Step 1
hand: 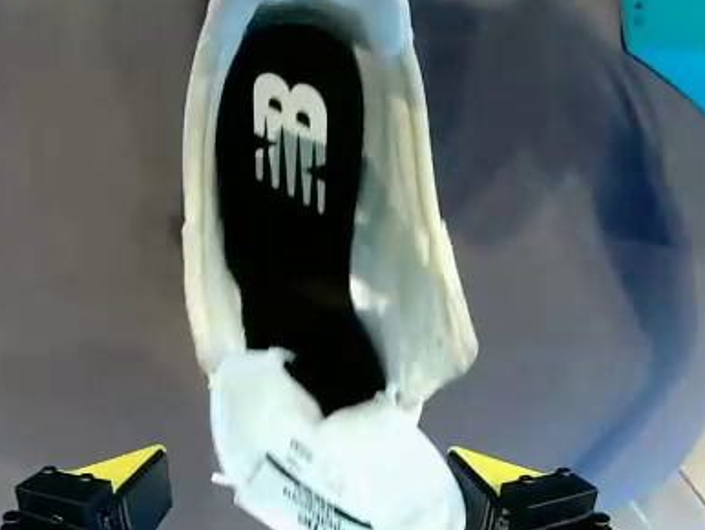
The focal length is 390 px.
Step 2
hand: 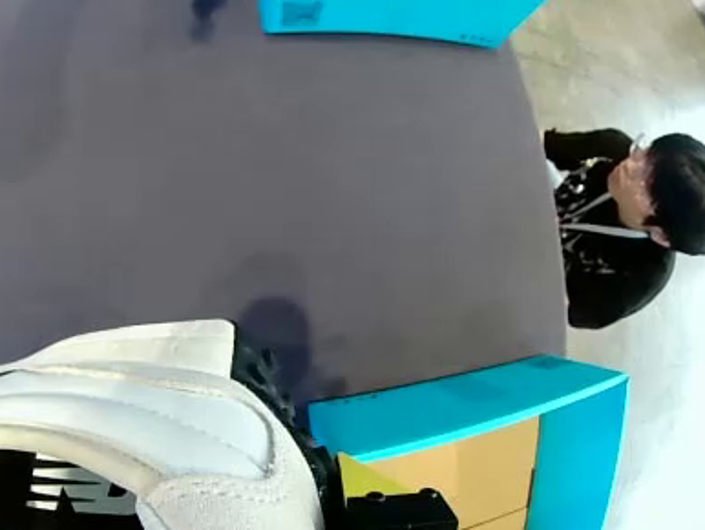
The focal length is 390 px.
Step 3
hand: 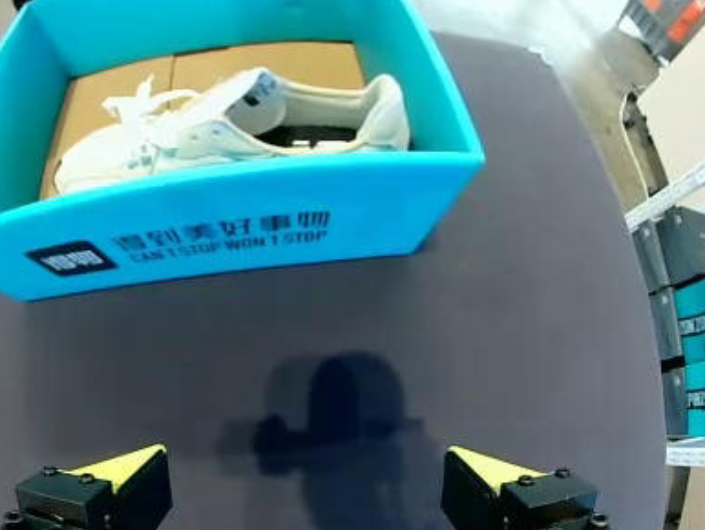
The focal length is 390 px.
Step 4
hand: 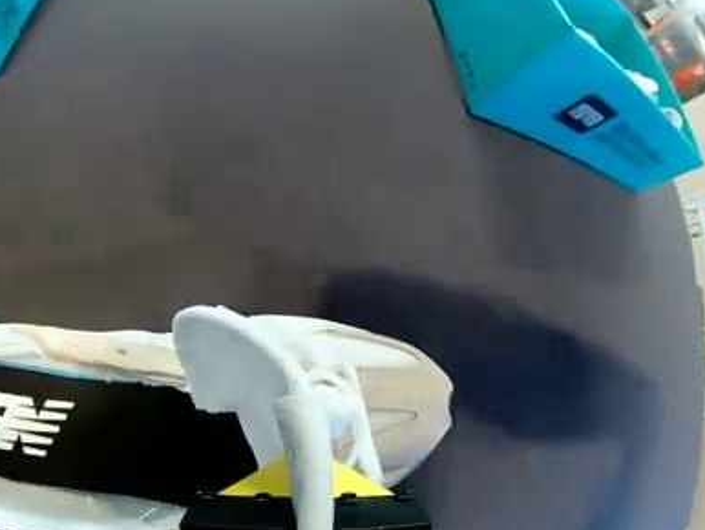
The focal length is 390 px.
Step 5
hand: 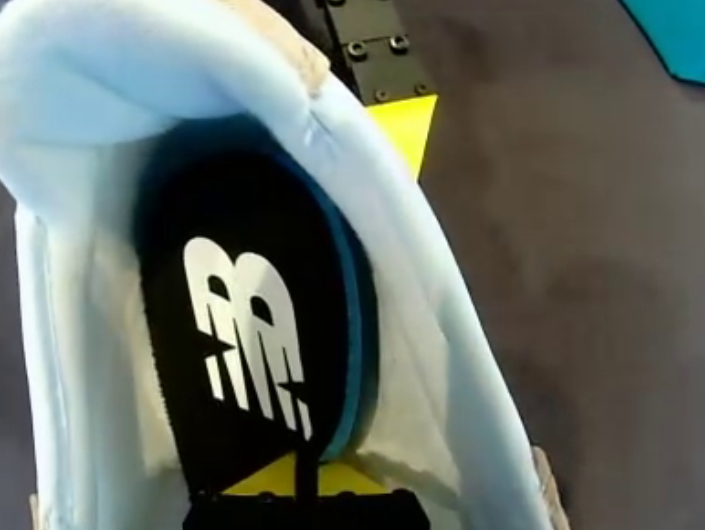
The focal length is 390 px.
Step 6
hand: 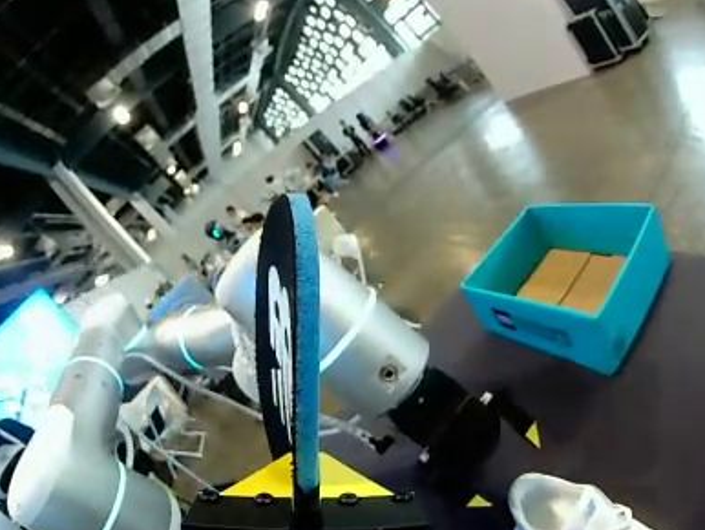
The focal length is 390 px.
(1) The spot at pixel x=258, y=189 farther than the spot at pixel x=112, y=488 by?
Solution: By about 732.6 centimetres.
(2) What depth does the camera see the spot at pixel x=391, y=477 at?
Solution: It's about 68.6 centimetres away.
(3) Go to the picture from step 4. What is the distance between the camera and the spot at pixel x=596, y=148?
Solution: Roughly 37.2 centimetres from the viewpoint.
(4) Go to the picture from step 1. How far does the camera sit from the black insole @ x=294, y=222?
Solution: Close to 16.5 centimetres.
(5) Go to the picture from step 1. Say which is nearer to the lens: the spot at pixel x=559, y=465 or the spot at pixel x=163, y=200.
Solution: That would be the spot at pixel x=163, y=200.
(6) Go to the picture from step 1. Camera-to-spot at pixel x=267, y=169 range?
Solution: Looks like 15.3 centimetres.
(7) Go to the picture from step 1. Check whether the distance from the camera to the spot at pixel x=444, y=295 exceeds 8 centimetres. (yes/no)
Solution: Yes.
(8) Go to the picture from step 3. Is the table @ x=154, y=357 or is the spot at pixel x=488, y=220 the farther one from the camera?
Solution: The more distant is the spot at pixel x=488, y=220.
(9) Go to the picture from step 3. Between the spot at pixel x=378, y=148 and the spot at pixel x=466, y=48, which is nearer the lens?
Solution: The spot at pixel x=378, y=148 is closer to the camera.
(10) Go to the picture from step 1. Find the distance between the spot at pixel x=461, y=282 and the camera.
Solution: About 23.6 centimetres.
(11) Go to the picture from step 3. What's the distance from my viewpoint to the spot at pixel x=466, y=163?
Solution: I'd say 20.4 centimetres.
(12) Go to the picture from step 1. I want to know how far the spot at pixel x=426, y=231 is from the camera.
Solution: It's about 11.9 centimetres away.
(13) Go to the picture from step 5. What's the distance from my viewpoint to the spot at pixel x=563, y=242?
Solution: Close to 13.8 centimetres.
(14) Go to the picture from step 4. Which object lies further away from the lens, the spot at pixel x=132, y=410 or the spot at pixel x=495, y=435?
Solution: That's the spot at pixel x=495, y=435.
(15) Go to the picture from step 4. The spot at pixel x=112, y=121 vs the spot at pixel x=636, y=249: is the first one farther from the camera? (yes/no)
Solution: No.
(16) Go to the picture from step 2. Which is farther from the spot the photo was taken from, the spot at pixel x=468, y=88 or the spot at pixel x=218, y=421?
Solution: Looks like the spot at pixel x=468, y=88.
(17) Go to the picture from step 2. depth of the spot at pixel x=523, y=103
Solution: Roughly 44.9 centimetres.
